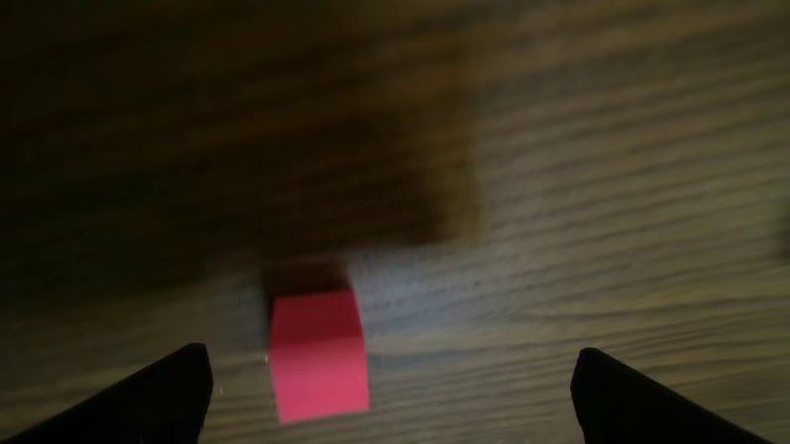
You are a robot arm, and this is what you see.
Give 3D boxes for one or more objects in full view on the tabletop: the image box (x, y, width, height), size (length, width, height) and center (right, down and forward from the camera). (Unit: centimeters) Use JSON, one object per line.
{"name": "red block", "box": [269, 290, 100, 133], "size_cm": [2.5, 2.3, 3.0], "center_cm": [-2.2, 3.7, 11.8]}

